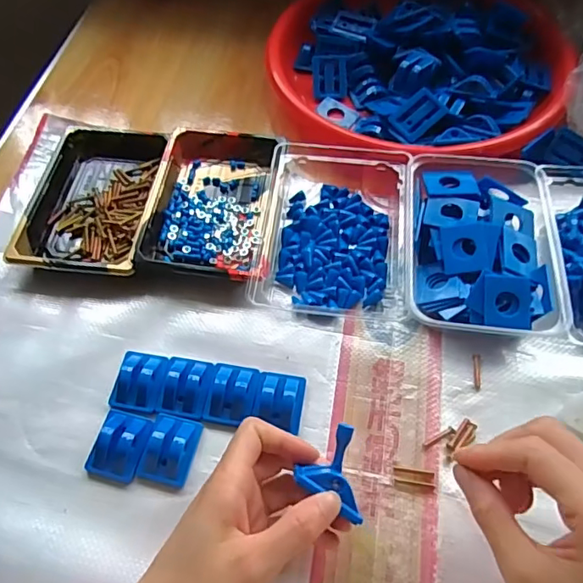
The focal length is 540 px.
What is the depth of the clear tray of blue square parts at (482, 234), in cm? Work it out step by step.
Opposite edges: (482, 158), (484, 332)
Physical size ~ 13.8 cm
Size in pixels = sqrt((484 - 482)**2 + (332 - 158)**2) = 174 px
Distance = focal length * physical size / size in pixels = 540 * 13.8 / 174 = 42.8 cm
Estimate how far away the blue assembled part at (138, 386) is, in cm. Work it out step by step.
Opposite edges: (147, 353), (130, 410)
Physical size ~ 4.3 cm
Size in pixels = sqrt((147 - 130)**2 + (410 - 353)**2) = 59 px
Distance = focal length * physical size / size in pixels = 540 * 4.3 / 59 = 39.4 cm
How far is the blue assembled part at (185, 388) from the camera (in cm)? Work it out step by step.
Opposite edges: (191, 359), (179, 416)
Physical size ~ 4.2 cm
Size in pixels = sqrt((191 - 179)**2 + (416 - 359)**2) = 58 px
Distance = focal length * physical size / size in pixels = 540 * 4.2 / 58 = 39.1 cm
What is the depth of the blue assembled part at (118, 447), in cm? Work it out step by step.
Opposite edges: (130, 413), (106, 480)
Physical size ~ 4.9 cm
Size in pixels = sqrt((130 - 106)**2 + (480 - 413)**2) = 71 px
Distance = focal length * physical size / size in pixels = 540 * 4.9 / 71 = 37.3 cm
